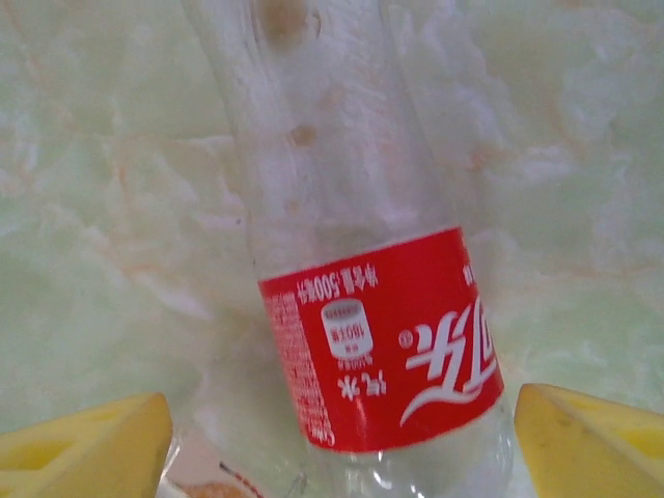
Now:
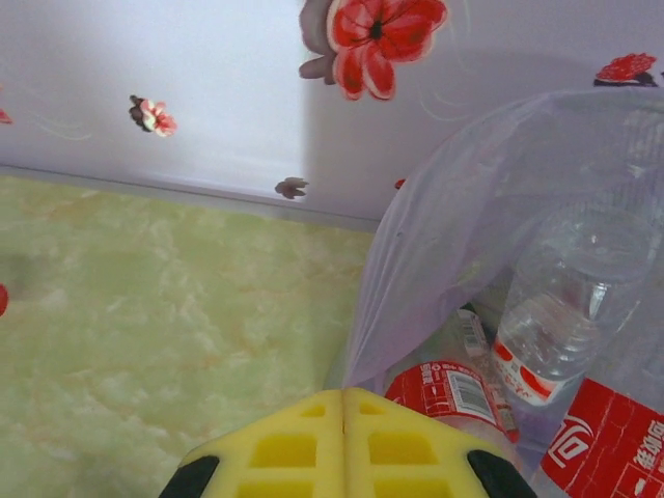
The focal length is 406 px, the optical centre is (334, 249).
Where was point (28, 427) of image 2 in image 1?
[113, 239]
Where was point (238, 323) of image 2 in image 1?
[549, 80]
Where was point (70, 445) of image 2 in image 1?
[196, 289]
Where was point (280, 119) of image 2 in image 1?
out of view
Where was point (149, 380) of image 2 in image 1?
[355, 179]
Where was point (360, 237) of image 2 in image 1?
out of view
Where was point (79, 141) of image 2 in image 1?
out of view
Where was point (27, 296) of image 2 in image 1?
out of view
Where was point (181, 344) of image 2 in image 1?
[423, 110]
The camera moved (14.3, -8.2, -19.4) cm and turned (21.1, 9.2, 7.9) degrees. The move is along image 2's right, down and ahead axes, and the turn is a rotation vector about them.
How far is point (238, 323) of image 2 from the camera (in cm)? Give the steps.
Same point in image 1: (549, 80)
Lens distortion: small
Without the rotation = (549, 80) rotated by (-21.1, -9.2, -7.9) degrees = (446, 224)
Disparity in x = 446 - 238 = 208 px
Pixels from centre = 446 - 334 = 112 px
Depth = (focal length · move right - pixels from centre · move ahead) / disparity = (406 · 14.3 - 112 · (-19.4)) / 208 = (5805.8 - (-2172.8)) / 208 = 7978.6 / 208 = 38.4 cm
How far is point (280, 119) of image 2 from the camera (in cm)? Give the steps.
Same point in image 1: out of view, so can't triangulate
Depth by eye ≈ 33.5 cm
